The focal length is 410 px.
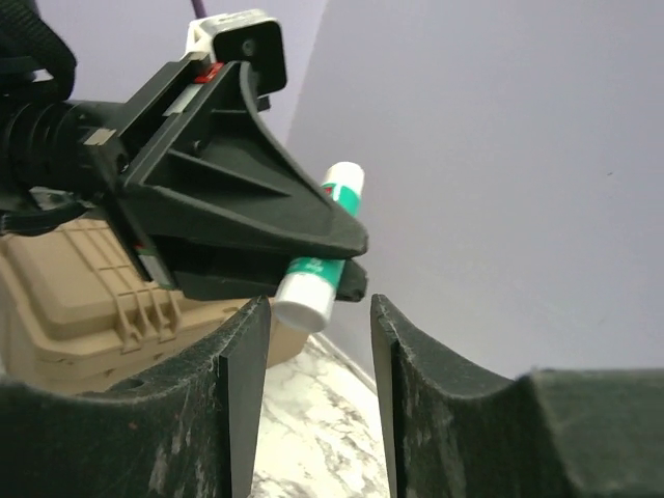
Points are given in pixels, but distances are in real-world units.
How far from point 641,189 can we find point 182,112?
0.556 metres

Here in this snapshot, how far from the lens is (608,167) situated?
519 mm

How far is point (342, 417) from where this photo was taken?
66.6 centimetres

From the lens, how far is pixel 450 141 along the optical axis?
65.0 centimetres

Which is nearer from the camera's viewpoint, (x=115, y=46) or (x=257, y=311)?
(x=257, y=311)

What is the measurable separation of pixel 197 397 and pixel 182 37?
0.692 metres

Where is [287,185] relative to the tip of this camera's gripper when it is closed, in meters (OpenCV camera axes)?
(-0.012, -0.045, 0.009)

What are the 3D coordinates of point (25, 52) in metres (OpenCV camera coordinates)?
(-0.132, -0.085, 0.171)

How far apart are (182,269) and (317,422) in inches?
21.29

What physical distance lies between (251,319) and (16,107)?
155 millimetres

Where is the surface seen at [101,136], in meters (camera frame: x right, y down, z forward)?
(-0.078, -0.039, 0.134)

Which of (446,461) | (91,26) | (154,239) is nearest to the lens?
(446,461)

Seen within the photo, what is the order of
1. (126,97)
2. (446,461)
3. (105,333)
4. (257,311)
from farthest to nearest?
(126,97), (105,333), (257,311), (446,461)

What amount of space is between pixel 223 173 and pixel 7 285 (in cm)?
38.0

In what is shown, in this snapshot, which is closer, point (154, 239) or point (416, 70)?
point (154, 239)

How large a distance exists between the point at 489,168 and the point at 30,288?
1.957 feet

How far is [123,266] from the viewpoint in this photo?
443 mm

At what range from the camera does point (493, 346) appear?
0.635 m

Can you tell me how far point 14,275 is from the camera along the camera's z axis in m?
0.408

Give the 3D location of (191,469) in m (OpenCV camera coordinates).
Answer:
(-0.024, 0.037, 0.068)

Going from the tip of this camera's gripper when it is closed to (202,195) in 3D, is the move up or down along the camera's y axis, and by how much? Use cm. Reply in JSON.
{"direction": "up", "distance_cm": 4.1}

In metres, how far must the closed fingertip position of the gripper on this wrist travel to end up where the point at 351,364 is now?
0.683

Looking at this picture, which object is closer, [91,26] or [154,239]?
[154,239]

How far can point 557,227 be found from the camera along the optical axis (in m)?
0.564

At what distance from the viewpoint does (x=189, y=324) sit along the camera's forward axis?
45.2 cm

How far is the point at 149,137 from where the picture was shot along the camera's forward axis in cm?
16.4

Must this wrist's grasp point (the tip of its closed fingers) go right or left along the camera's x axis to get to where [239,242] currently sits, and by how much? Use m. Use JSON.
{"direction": "left", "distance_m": 0.028}
